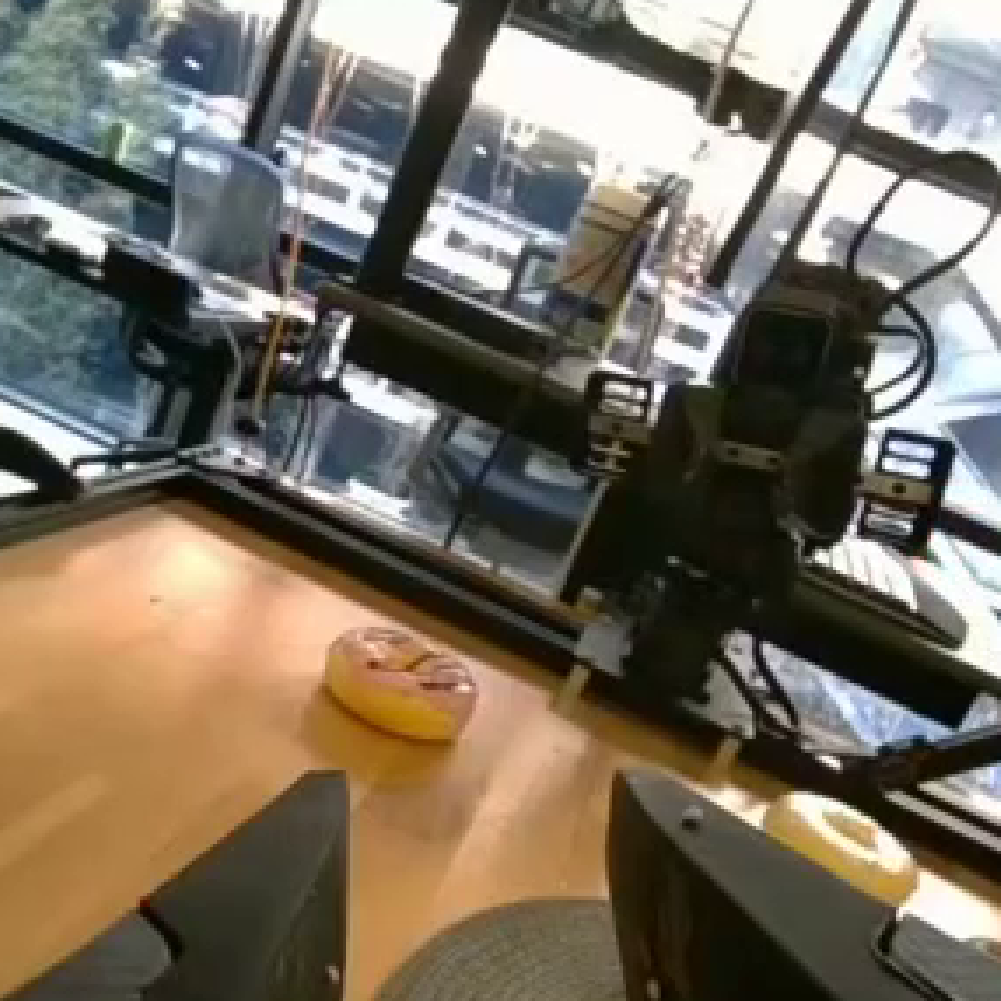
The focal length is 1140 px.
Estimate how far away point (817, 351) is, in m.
0.57
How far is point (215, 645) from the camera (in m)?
0.61
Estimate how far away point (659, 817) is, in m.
0.10
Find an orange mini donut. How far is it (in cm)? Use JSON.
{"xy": [400, 684], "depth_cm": 59.0}
